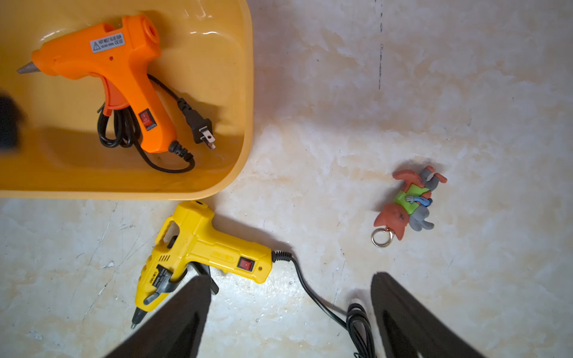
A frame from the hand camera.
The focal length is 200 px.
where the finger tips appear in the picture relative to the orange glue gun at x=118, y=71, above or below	Below
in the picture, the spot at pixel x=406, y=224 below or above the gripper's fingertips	Above
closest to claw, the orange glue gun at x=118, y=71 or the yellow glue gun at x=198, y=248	The yellow glue gun
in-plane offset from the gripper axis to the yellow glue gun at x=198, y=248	0.090 m to the left / 0.061 m down
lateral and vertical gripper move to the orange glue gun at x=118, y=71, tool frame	0.146 m to the left / 0.087 m up
